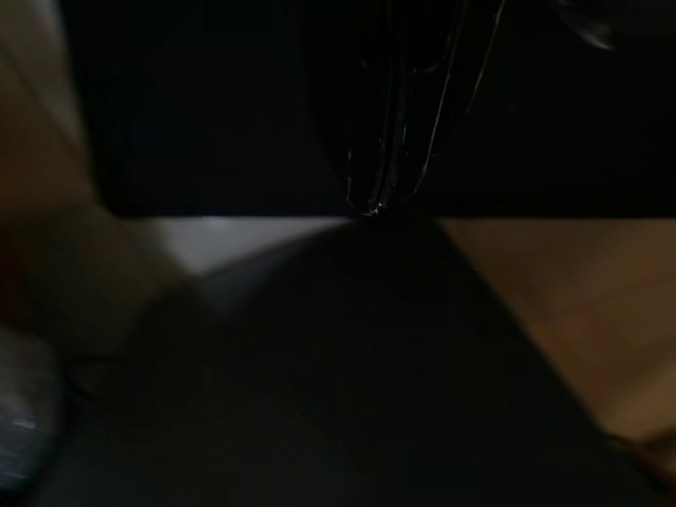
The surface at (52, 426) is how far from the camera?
The surface at (52, 426) sits about 50.9 cm away.
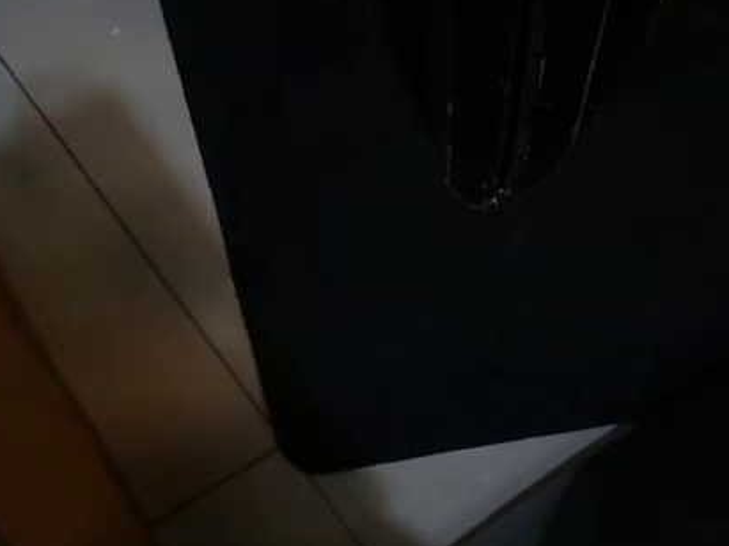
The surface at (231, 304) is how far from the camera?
The surface at (231, 304) sits about 71.0 cm away.
